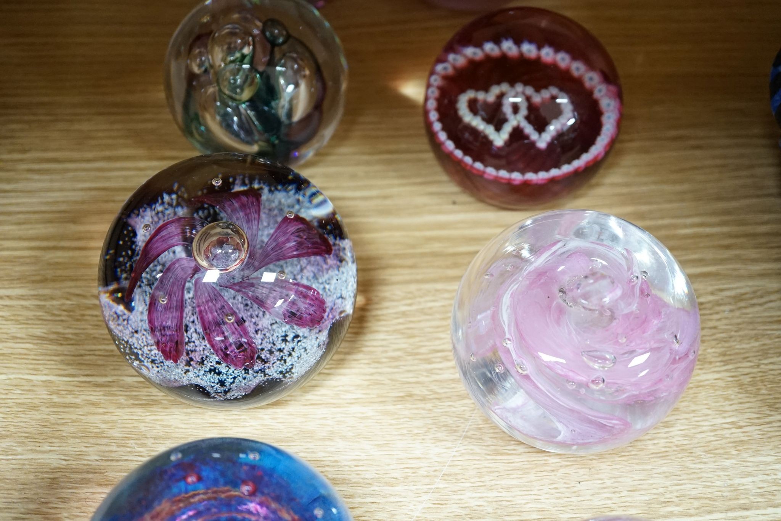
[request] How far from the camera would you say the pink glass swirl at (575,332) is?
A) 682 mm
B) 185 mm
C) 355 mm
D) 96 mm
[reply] C
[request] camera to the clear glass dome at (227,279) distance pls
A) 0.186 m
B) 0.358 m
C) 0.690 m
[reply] B
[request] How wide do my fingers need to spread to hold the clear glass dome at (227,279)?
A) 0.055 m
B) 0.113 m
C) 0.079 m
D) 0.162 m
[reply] C
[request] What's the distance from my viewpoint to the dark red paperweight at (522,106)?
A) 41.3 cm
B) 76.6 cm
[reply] A
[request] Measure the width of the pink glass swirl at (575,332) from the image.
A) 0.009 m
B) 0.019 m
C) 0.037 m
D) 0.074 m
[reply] D
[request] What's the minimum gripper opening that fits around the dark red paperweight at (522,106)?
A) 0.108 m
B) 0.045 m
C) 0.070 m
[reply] C
